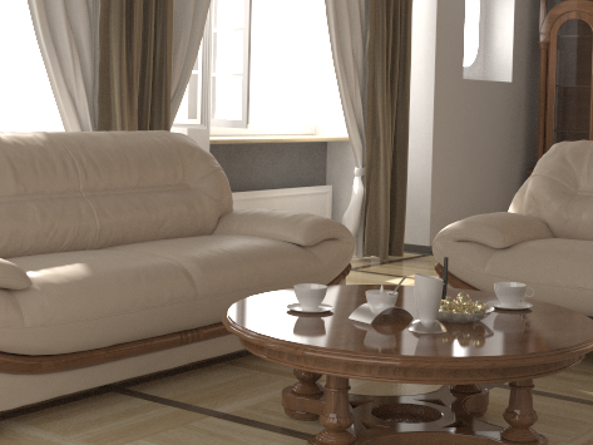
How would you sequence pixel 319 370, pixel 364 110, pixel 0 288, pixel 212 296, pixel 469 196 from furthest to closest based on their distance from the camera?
pixel 469 196 → pixel 364 110 → pixel 212 296 → pixel 0 288 → pixel 319 370

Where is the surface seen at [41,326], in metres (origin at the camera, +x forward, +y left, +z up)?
(3.45, 0.78, -0.32)

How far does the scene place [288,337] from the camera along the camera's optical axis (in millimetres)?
3103

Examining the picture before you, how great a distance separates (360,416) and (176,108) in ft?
9.25

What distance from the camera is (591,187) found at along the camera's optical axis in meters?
5.08

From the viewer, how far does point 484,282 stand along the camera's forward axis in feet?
15.5

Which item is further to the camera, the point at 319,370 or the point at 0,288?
the point at 0,288

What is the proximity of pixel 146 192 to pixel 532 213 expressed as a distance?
1.81 meters

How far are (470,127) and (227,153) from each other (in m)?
1.94

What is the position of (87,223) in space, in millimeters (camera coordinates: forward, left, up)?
(4277, 803, -3)

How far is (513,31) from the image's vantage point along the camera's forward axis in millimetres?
8622

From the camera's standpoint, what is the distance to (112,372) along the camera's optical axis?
12.4 feet

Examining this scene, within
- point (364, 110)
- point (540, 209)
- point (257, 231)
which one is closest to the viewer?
point (257, 231)

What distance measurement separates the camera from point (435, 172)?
7806 millimetres

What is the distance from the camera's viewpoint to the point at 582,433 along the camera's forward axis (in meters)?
3.64

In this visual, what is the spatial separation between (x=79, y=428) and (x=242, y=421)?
0.52 meters

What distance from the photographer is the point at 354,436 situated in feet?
10.5

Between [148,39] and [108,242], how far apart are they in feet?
5.05

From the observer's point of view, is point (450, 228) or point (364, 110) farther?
point (364, 110)

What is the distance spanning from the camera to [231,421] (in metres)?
3.67

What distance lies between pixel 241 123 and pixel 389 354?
386cm

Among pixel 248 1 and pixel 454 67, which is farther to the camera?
pixel 454 67

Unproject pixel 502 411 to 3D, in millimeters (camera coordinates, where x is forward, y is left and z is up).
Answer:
(3869, -707, -648)
